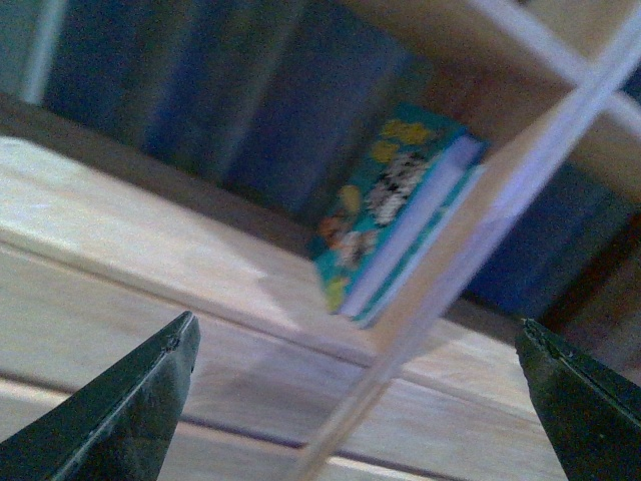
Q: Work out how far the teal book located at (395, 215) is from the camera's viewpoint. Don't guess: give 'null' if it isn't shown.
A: around 42.7 cm
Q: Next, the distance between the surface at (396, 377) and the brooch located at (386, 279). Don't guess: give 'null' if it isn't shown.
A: null
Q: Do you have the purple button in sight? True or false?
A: false
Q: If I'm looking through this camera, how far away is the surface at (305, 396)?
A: around 44.9 cm
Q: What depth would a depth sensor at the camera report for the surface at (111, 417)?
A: around 6.6 cm
